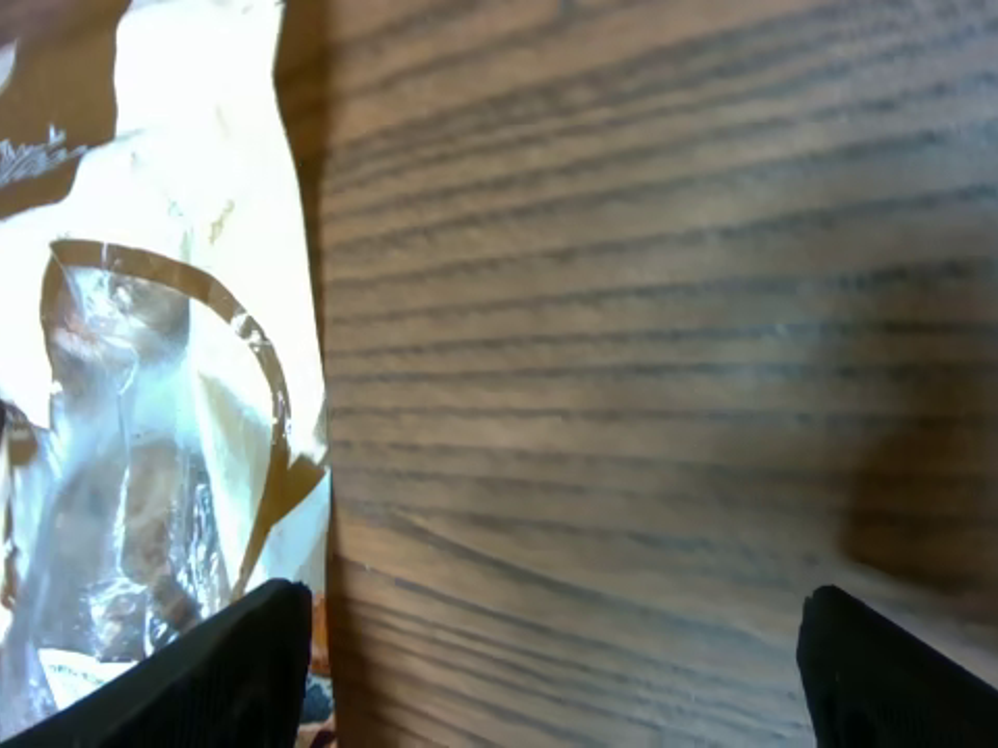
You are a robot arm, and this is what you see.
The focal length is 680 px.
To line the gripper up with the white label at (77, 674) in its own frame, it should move 128 millimetres to the left and 76 millimetres down.
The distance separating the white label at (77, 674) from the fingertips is 159 millimetres.
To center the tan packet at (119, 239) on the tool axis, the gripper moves 109 millimetres to the left and 32 millimetres up.
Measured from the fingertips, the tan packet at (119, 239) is 146 millimetres away.
